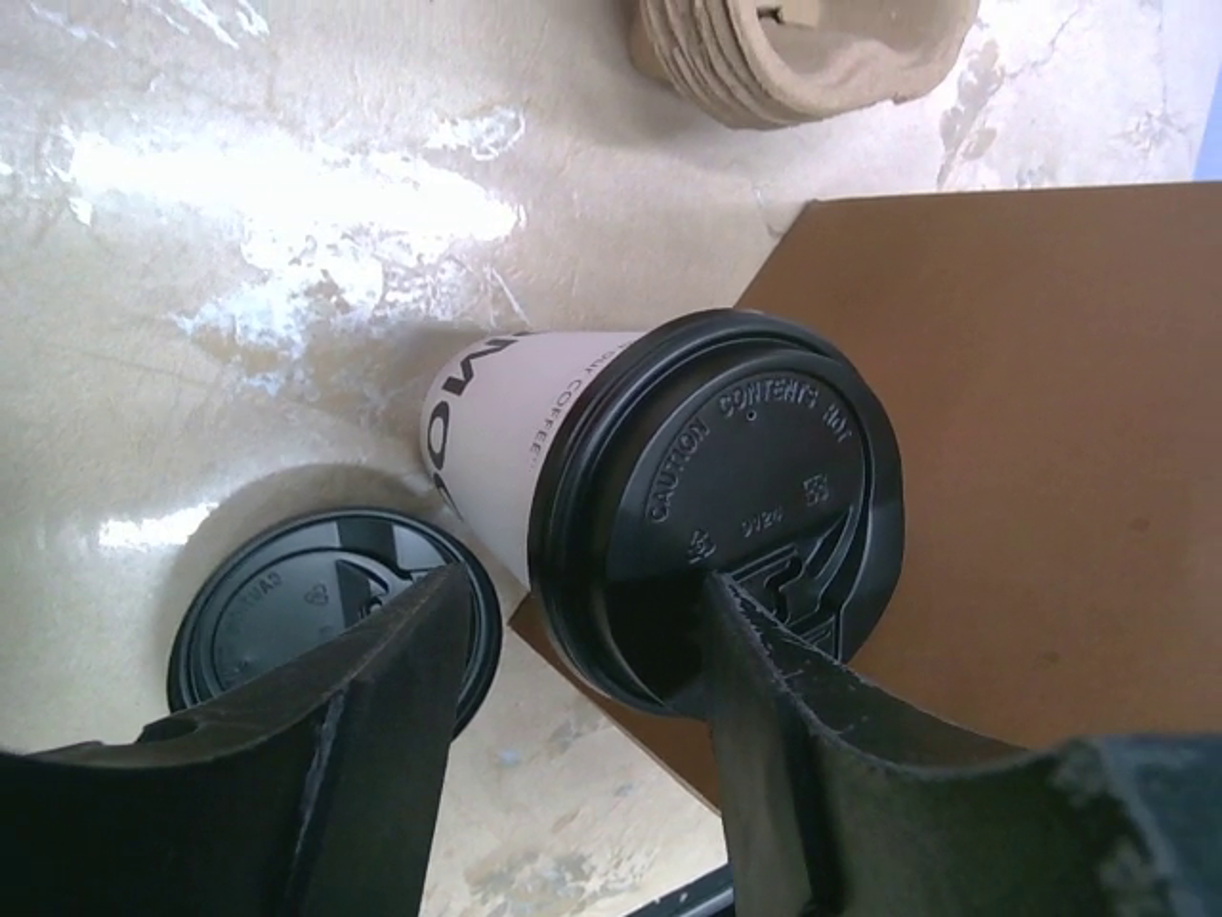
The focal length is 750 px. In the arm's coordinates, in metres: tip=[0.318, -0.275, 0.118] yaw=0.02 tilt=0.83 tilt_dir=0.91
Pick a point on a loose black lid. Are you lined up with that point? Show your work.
Loose black lid: pixel (316, 619)
Where the gripper would land if lowered straight down: (582, 587)
Offset right in the image ~ -0.030 m
Offset up in the image ~ -0.037 m
Image right, in the arm's axes = (cos(yaw), sin(yaw)) = (cos(0.02), sin(0.02)) = (1.000, 0.020)
Image up, in the arm's axes = (-sin(yaw), cos(yaw)) = (-0.020, 1.000)
Move = offset right * image right + offset up * image up = -0.030 * (1.000, 0.020) + (-0.037) * (-0.020, 1.000) = (-0.029, -0.038) m
Target = tip + move = (0.318, -0.275) + (-0.029, -0.038) = (0.289, -0.313) m
Length of the move = sqrt((-0.029)**2 + (-0.038)**2) = 0.048 m
Lined up (within 0.02 m)? 0.048 >= 0.02, so no
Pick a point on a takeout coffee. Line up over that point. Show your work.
Takeout coffee: pixel (711, 501)
Where the gripper would land if lowered straight down: (582, 587)
Offset right in the image ~ 0.019 m
Offset up in the image ~ 0.019 m
Image right, in the arm's axes = (cos(yaw), sin(yaw)) = (cos(0.02), sin(0.02)) = (1.000, 0.020)
Image up, in the arm's axes = (-sin(yaw), cos(yaw)) = (-0.020, 1.000)
Move = offset right * image right + offset up * image up = 0.019 * (1.000, 0.020) + 0.019 * (-0.020, 1.000) = (0.019, 0.019) m
Target = tip + move = (0.318, -0.275) + (0.019, 0.019) = (0.337, -0.256) m
Length of the move = sqrt(0.019**2 + 0.019**2) = 0.027 m
Lined up before moving (within 0.02 m)? 0.027 >= 0.02, so no
